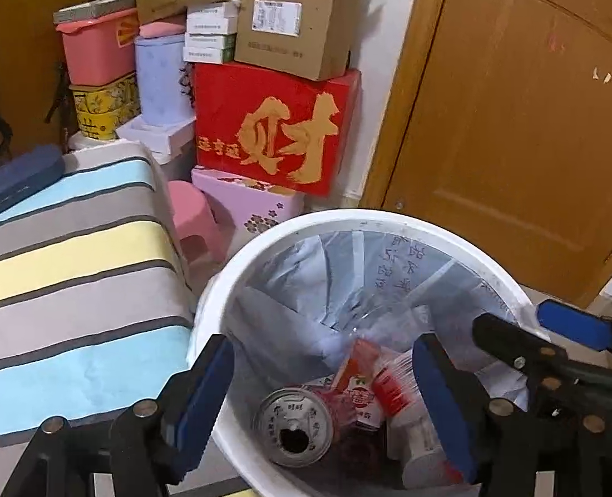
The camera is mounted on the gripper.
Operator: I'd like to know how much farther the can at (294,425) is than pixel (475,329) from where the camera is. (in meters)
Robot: 0.024 meters
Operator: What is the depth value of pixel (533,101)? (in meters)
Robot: 0.624 meters
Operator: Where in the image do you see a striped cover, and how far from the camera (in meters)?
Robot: (35,283), 0.187 meters
